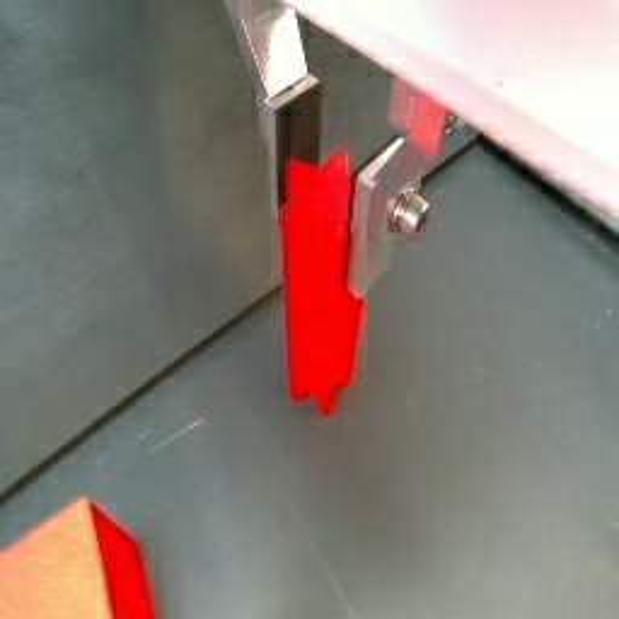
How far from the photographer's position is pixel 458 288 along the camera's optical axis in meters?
0.241

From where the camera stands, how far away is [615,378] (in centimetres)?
21.0

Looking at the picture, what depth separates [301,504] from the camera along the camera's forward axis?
0.181 metres

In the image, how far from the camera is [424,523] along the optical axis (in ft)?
0.578

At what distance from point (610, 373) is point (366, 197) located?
0.630ft

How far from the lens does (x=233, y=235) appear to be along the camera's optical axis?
21.8 centimetres

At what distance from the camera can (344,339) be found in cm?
16.9

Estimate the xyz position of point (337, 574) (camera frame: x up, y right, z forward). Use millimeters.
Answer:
(-87, 16, 167)

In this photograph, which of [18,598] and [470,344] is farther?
[470,344]

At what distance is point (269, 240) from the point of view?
22.8 centimetres

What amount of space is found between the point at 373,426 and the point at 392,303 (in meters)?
0.064

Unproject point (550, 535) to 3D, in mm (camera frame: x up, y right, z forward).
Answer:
(-77, 115, 173)

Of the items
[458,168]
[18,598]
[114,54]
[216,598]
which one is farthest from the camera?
[458,168]

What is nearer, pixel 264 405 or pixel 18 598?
pixel 18 598

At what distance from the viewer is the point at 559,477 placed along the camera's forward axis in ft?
0.607

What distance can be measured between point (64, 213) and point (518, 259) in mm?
269

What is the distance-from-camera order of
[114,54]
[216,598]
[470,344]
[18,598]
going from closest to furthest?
[18,598] < [216,598] < [114,54] < [470,344]

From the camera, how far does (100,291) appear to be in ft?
0.624

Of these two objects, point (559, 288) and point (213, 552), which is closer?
point (213, 552)

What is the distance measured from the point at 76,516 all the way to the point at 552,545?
199mm

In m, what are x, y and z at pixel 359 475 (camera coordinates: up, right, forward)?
(-0.061, 0.028, 0.187)

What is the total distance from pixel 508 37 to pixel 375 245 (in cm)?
6.9

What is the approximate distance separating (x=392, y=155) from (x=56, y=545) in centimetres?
14.5
